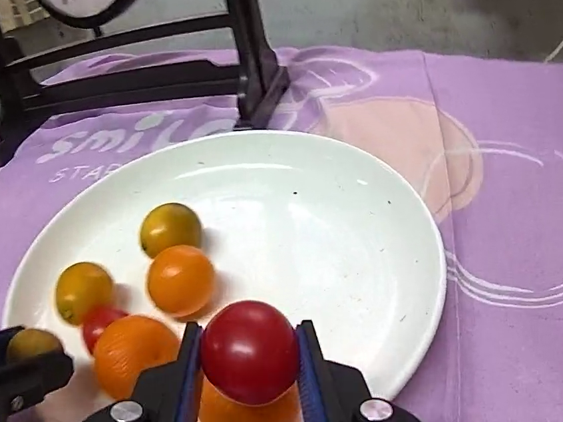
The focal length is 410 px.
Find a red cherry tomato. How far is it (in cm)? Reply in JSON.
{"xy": [248, 353], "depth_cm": 10.4}
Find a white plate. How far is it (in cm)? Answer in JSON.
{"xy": [315, 229], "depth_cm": 26.1}
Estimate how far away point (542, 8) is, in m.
0.652
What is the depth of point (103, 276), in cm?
21.9
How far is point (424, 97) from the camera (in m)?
0.329
